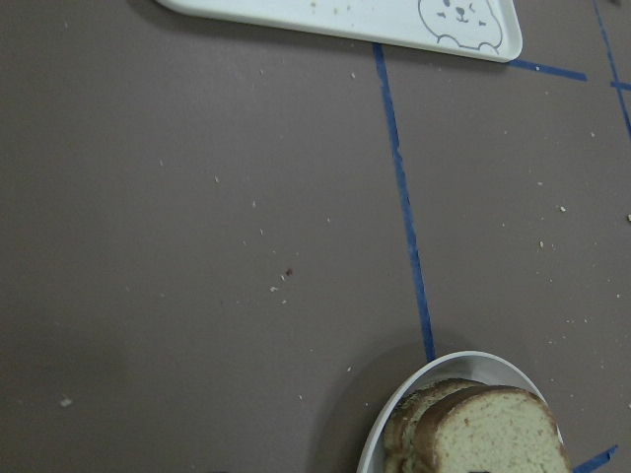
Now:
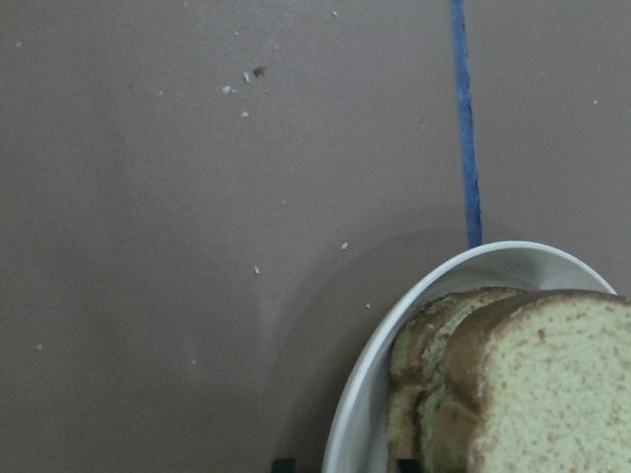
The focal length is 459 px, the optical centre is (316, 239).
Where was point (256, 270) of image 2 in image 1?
[300, 397]
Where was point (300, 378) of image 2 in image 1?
[332, 457]
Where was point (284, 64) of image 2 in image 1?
[302, 263]
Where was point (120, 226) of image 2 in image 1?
[226, 388]
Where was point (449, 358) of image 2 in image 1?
[416, 439]
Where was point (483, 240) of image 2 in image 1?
[434, 345]
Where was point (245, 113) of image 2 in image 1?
[284, 301]
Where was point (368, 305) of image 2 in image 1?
[366, 404]
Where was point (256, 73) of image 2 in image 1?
[288, 273]
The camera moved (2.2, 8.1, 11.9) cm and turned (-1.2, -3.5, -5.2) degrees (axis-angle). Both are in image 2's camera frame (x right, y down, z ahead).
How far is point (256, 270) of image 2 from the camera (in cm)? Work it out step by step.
Match in image 1: (300, 397)
Lens distortion: small
Corrected for the turn = (300, 397) rotated by (1.2, 3.5, 5.2) degrees = (314, 385)
Parallax in y = 385 − 270 = 115 px
Pixels from centre = 385 − 239 = 146 px
Depth = (focal length × move down − pixels from centre × move ahead) ÷ parallax = (459 × 8.1 − 146 × 11.9) ÷ 115 = (3717.9 − 1737.4) ÷ 115 = 1980.5 ÷ 115 = 17.2 cm
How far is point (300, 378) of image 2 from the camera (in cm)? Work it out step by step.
Match in image 1: (332, 457)
Lens distortion: small
Corrected for the turn = (332, 457) rotated by (1.2, 3.5, 5.2) degrees = (341, 448)
Parallax in y = 448 − 378 = 70 px
Pixels from centre = 448 − 239 = 209 px
Depth = (focal length × move down − pixels from centre × move ahead) ÷ parallax = (459 × 8.1 − 209 × 11.9) ÷ 70 = (3717.9 − 2487.1) ÷ 70 = 1230.8 ÷ 70 = 17.6 cm
